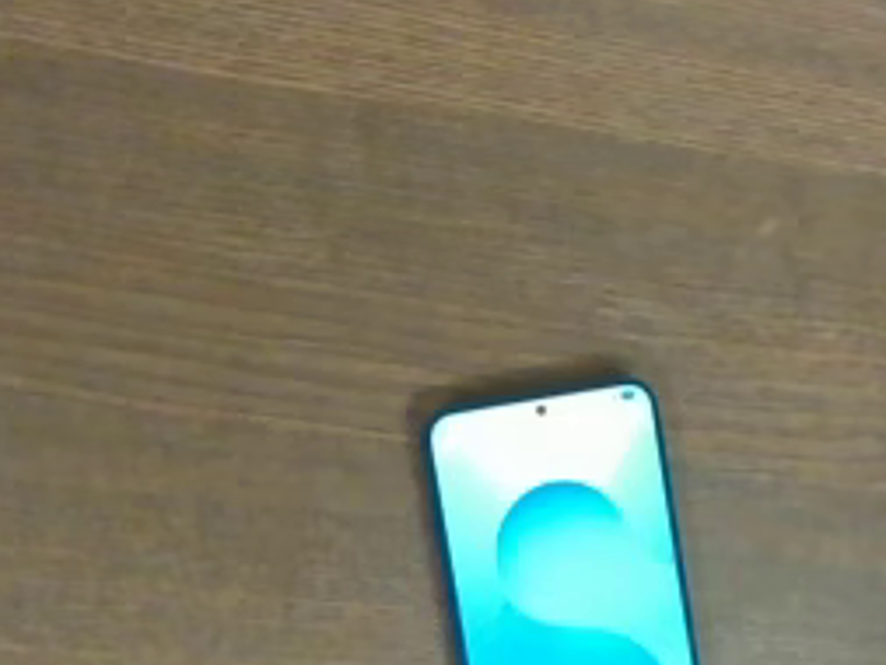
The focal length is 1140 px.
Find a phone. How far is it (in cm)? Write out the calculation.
Location: (551, 481)
Opposite edges: (464, 659), (691, 621)
Size in the image = √((691 − 464)² + (659 − 621)²) = 230 px
Real size ≈ 7.5 cm
Distance from the camera = focal length × real size / size in the image = 1140 × 7.5 / 230 = 37.2 cm
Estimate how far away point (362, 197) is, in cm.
35.8
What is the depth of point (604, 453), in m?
0.362
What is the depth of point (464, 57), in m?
0.364
